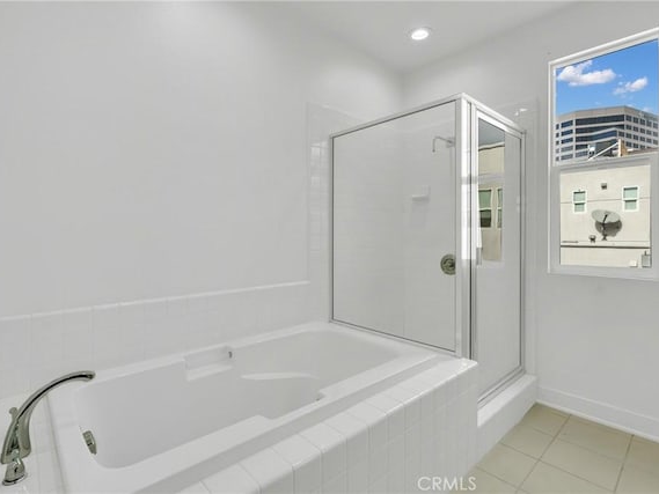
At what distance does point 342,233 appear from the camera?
8.36 feet

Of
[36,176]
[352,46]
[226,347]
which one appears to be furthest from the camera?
[352,46]

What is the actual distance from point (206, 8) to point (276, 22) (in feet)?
1.58

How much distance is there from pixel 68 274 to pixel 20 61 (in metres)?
0.87

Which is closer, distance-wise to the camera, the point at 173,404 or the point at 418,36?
the point at 173,404

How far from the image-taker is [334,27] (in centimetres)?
247

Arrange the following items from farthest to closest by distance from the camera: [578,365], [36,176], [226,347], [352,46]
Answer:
[352,46], [578,365], [226,347], [36,176]

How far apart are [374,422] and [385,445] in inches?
4.5

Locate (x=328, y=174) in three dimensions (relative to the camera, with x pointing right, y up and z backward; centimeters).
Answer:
(-1, 52, -251)

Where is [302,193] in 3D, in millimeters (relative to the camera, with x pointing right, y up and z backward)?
(-181, 358, -2353)

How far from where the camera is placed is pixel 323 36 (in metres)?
2.52

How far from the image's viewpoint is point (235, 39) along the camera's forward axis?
2.02m

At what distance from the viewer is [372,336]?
2198 mm

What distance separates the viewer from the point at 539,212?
2.42 meters

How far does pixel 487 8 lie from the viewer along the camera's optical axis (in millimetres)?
2310

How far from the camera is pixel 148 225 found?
5.54 ft

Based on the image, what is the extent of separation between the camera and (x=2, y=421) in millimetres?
1184

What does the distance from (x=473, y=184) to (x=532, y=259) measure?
878 mm

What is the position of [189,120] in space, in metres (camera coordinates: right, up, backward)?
(-0.74, 0.66, -1.82)

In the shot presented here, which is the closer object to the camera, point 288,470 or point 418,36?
point 288,470

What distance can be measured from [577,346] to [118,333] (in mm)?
2655

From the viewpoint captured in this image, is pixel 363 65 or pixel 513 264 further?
pixel 363 65

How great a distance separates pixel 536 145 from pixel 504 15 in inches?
35.2
